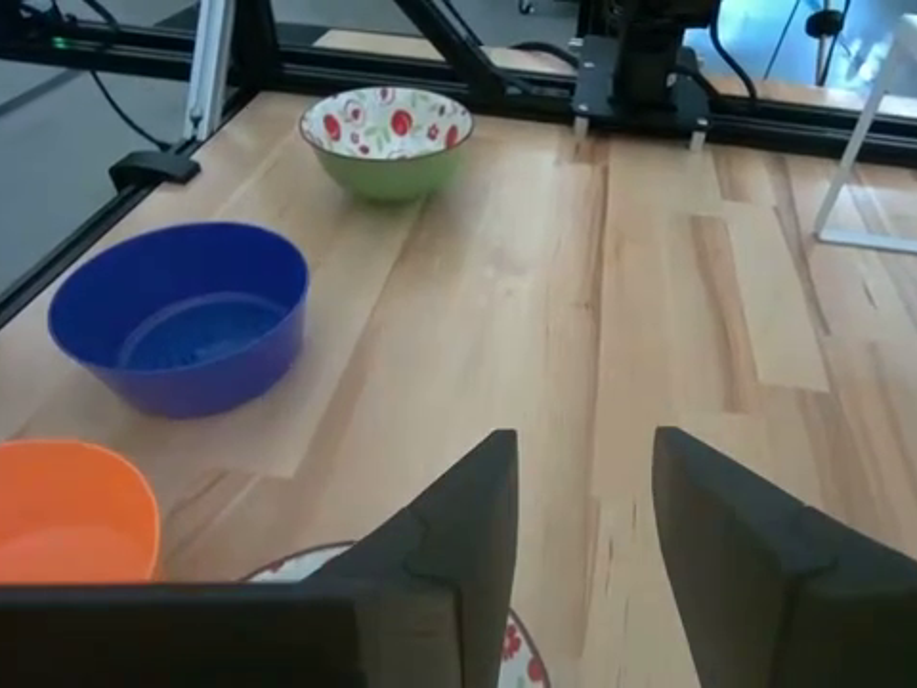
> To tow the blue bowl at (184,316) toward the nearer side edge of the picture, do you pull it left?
Yes.
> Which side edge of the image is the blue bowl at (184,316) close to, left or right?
Left.
